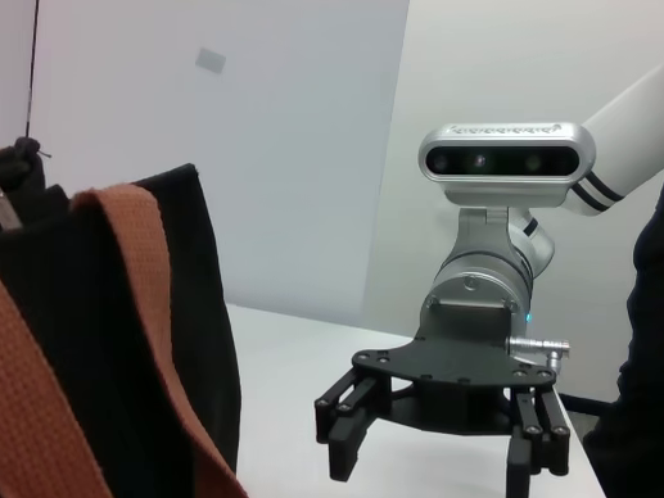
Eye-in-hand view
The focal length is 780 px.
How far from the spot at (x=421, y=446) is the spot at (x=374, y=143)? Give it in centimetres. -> About 38.4 centimetres apart.
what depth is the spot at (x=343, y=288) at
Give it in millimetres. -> 876 millimetres or so.
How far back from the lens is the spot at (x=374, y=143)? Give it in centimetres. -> It's roughly 84.0 centimetres from the lens.
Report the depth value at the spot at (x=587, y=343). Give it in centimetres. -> Close to 214.1 centimetres.
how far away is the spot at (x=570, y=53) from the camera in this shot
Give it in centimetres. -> Maybe 187.5 centimetres.
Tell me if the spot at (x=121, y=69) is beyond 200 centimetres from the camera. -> no
